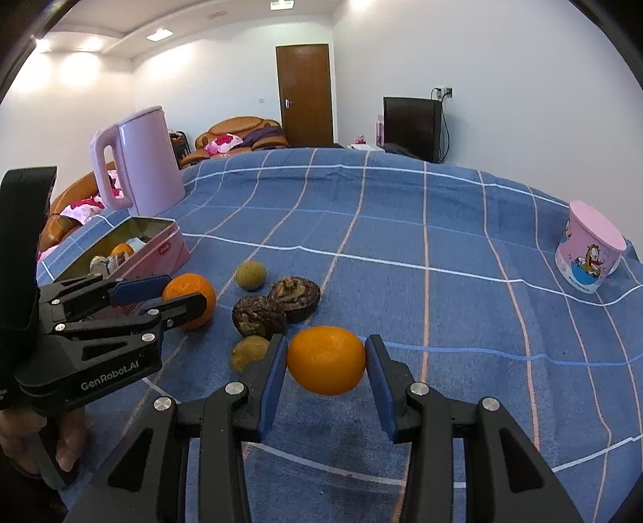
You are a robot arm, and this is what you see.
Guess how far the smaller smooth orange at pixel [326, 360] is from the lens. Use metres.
0.105 m
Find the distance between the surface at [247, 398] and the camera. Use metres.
0.072 m
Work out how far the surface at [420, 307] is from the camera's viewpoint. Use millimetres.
188 mm
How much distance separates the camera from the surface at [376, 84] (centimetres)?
197.7 cm
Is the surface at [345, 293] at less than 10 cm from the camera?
No
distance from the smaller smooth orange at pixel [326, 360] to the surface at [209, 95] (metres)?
4.528 m
